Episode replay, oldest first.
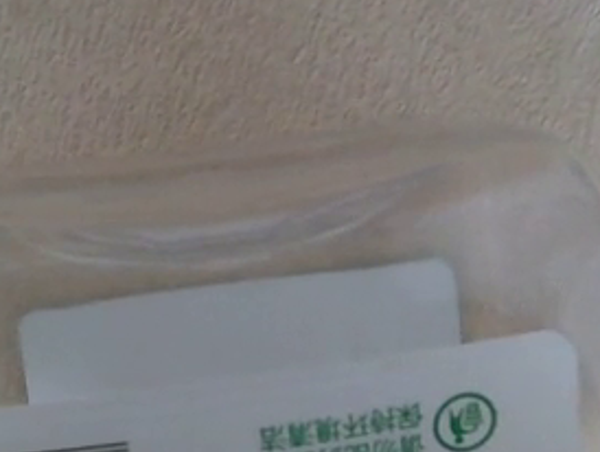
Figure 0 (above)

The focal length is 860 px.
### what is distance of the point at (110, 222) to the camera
0.096 m

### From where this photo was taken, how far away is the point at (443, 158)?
0.102 m

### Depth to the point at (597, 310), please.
0.107 m

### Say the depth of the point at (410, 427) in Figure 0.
0.068 m

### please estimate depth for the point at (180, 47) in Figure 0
0.098 m

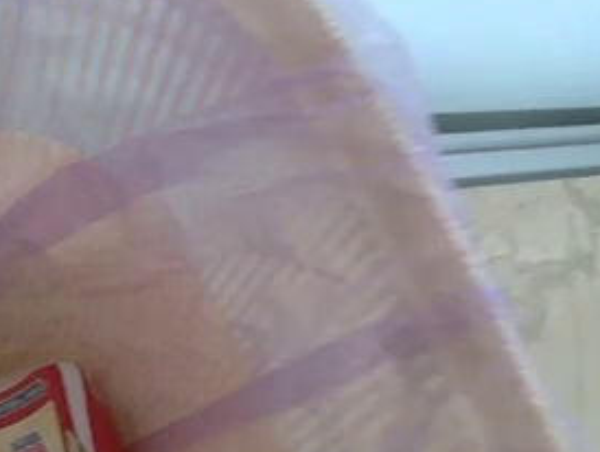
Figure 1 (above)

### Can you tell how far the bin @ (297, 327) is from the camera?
0.227 m

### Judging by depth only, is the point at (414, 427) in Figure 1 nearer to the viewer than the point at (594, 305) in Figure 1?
yes

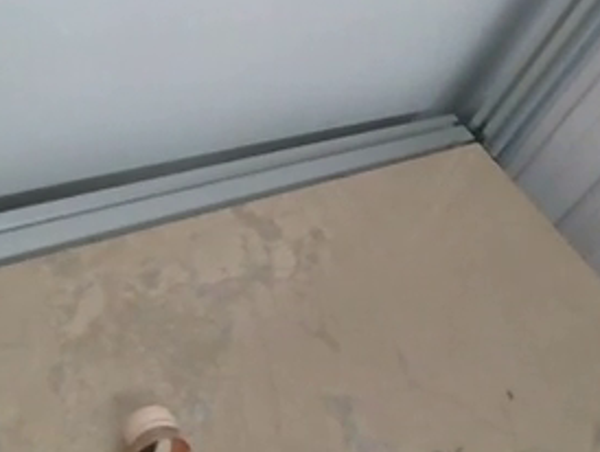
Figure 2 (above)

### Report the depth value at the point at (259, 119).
0.831 m

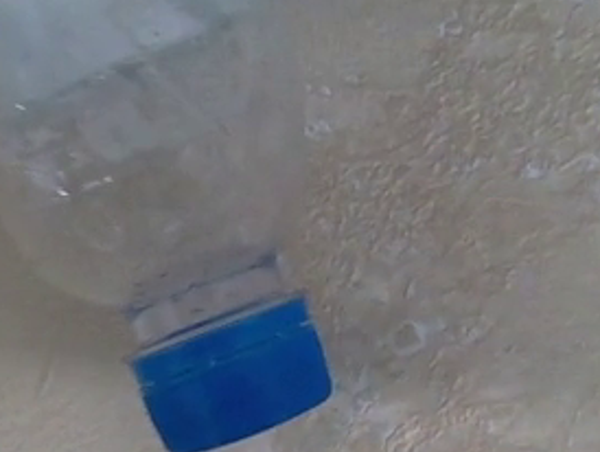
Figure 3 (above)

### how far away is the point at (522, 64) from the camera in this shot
0.168 m

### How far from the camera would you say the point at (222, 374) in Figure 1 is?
0.269 m

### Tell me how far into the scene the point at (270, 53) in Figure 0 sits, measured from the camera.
0.099 m

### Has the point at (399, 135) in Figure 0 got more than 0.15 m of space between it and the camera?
no

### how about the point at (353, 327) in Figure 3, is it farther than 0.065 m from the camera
yes

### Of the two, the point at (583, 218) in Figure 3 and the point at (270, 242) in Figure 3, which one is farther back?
the point at (583, 218) in Figure 3

